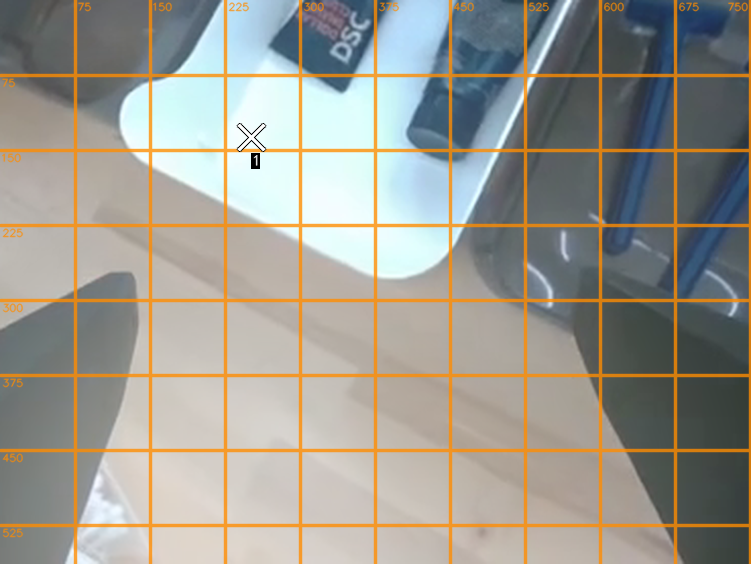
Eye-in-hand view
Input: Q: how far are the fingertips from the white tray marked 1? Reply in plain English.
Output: The gap from the gripper tips to the white tray marked 1 is around 0.229 metres.
